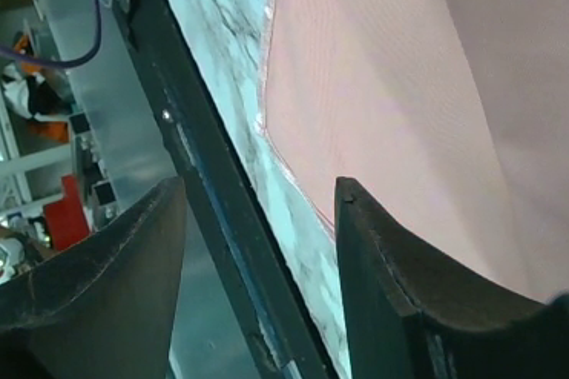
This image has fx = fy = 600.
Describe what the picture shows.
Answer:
Two dark gripper fingers point toward a pale pink cloth lying on a marble-patterned surface, with a dark rail beside it and a cluttered area at the left.
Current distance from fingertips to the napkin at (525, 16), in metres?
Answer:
0.077
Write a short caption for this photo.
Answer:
Pink cloth on a marbled surface
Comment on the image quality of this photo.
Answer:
Slightly soft and grainy
